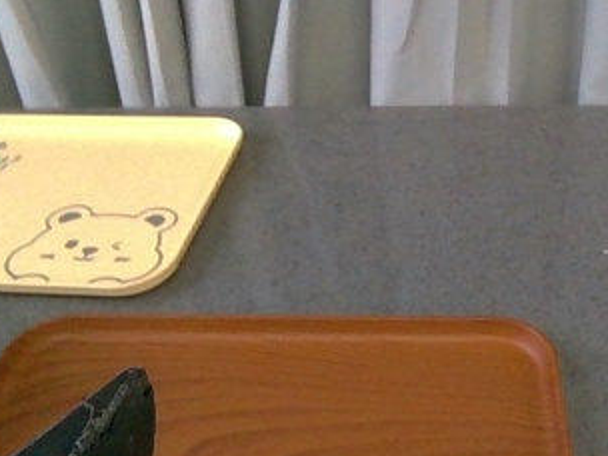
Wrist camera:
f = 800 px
Question: is pixel <17, 131> closer than 30cm to the camera
(Y/N)
Answer: N.

Question: is pixel <269, 259> closer than 90cm to the camera
(Y/N)
Answer: Y.

Question: is pixel <389, 333> closer than 100cm to the camera
(Y/N)
Answer: Y.

Question: is pixel <319, 109> closer than 38cm to the camera
(Y/N)
Answer: N.

Question: is pixel <179, 115> closer than 100cm to the camera
(Y/N)
Answer: Y.

Question: is pixel <379, 295> closer than 73cm to the camera
(Y/N)
Answer: Y.

Question: Calculate the distance from pixel <319, 109> to pixel <389, 333>. Give it in centimetres.
Answer: 31.0

